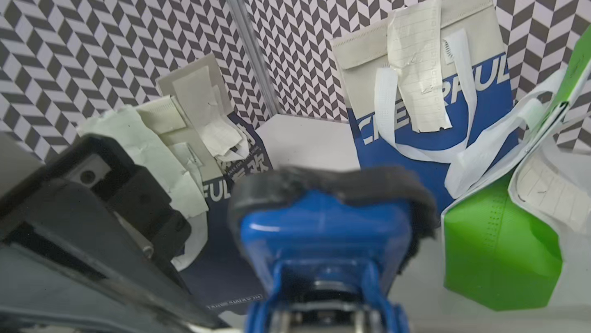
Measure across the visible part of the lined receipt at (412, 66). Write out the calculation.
Physical span ~ 5.6 cm
Edge pixels: (393, 68), (440, 64)
Span in pixels = sqrt((440 - 393)**2 + (68 - 64)**2) = 47 px
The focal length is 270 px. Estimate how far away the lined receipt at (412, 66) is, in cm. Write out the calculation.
Depth = focal length * physical span / span in pixels = 270 * 5.6 / 47 = 32.2 cm
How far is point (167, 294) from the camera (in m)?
0.095
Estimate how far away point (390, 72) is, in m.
0.322
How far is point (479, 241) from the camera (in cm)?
25.5
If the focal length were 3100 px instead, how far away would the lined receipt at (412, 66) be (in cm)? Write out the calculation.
Depth = focal length * physical span / span in pixels = 3100 * 5.6 / 47 = 369.4 cm
